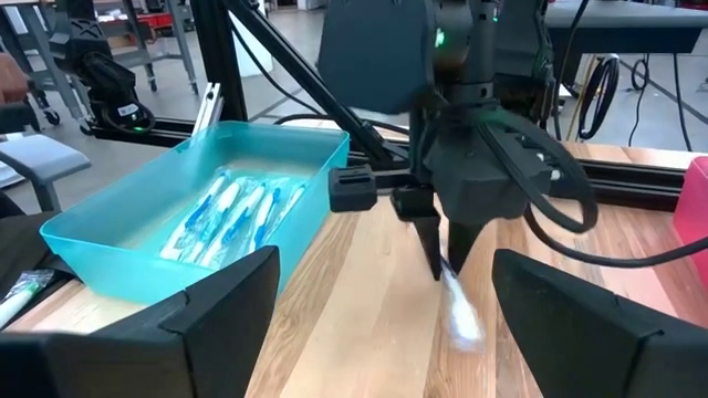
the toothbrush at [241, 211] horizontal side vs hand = left
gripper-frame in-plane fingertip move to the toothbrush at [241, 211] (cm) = left: 13.2, down: 9.2
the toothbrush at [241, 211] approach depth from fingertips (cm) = 26.3
